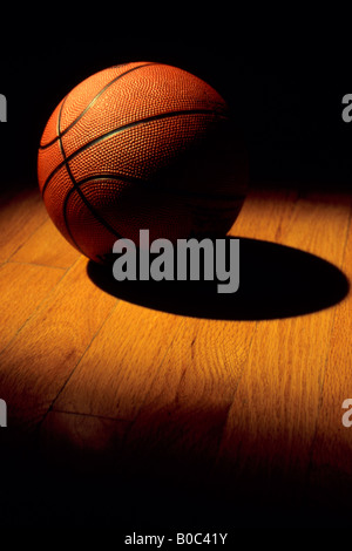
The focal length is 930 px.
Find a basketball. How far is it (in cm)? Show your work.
Position in the image: (141, 158)
Opposite edges: (38, 175), (242, 144)
Apparent span = √((242 − 38)² + (175 − 144)²) = 206 px
Physical span ≈ 23.6 cm
Distance = focal length × physical span ÷ apparent span = 930 × 23.6 ÷ 206 = 106.5 cm
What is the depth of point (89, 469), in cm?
88.6
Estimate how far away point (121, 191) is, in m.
1.056
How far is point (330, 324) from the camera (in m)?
1.074
